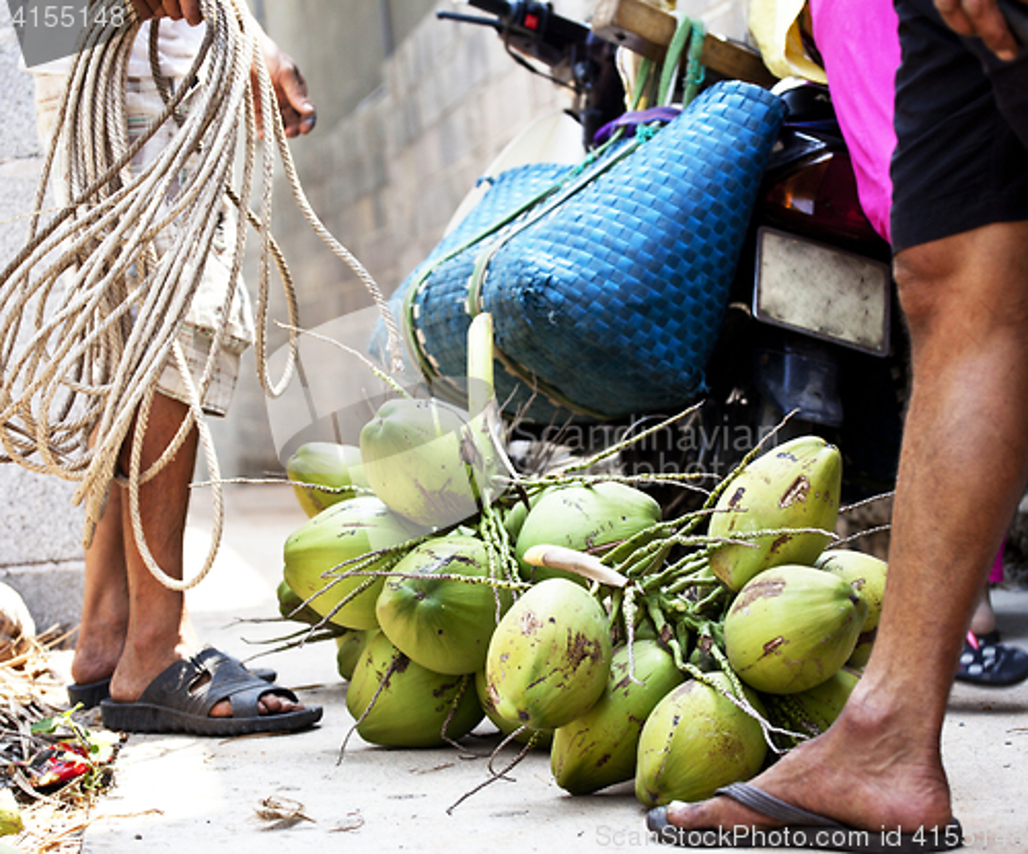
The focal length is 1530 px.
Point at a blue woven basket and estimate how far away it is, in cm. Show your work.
Pixel: (603, 268)
Endpoints: (434, 387), (780, 120)
Apparent span = √((780 − 434)² + (387 − 120)²) = 437 px
True span ≈ 48.5 cm
Depth = focal length × true span ÷ apparent span = 1530 × 48.5 ÷ 437 = 169.8 cm
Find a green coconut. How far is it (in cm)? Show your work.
Pixel: (778, 509)
Endpoints: (718, 577), (833, 447)
Apparent span = √((833 − 718)² + (577 − 447)²) = 174 px
True span ≈ 15.6 cm
Depth = focal length × true span ÷ apparent span = 1530 × 15.6 ÷ 174 = 137.2 cm
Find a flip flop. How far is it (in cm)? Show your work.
Pixel: (200, 696)
Endpoints: (101, 702), (319, 706)
Apparent span = √((319 − 101)² + (706 − 702)²) = 218 px
True span ≈ 23.8 cm
Depth = focal length × true span ÷ apparent span = 1530 × 23.8 ÷ 218 = 167.0 cm
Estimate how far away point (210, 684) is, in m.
1.673
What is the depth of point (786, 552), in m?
1.375
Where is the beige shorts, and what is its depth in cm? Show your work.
Pixel: (212, 268)
Endpoints: (60, 75), (225, 412)
Apparent span = √((225 − 60)² + (412 − 75)²) = 375 px
True span ≈ 43.7 cm
Depth = focal length × true span ÷ apparent span = 1530 × 43.7 ÷ 375 = 178.3 cm
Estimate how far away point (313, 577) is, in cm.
155.4
